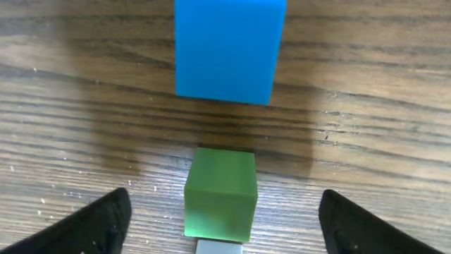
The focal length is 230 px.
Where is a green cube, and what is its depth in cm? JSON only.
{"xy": [219, 203], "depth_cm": 8.2}
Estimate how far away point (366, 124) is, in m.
0.09
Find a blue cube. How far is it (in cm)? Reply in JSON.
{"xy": [229, 46], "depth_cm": 6.2}
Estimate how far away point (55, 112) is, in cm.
10.0
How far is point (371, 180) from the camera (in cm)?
10.6
